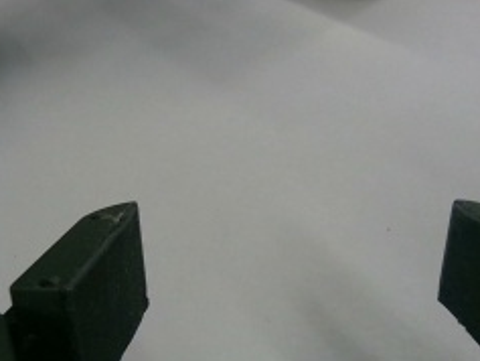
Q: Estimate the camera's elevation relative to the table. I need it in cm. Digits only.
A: 15.5
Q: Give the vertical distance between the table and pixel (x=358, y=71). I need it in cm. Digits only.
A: 0.0
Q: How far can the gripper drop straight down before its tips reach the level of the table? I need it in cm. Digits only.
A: 5.9
